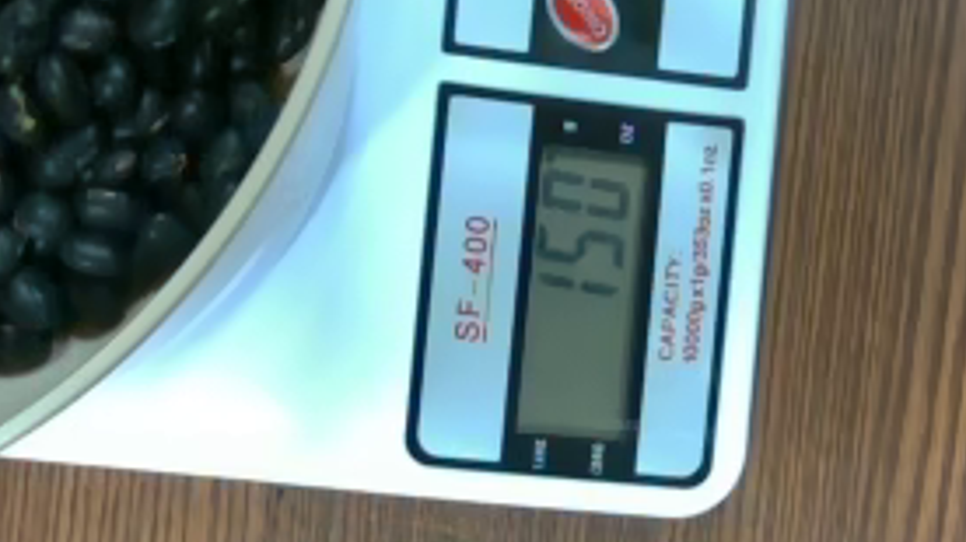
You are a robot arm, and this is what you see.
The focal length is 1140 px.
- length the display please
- It's 50 mm long.
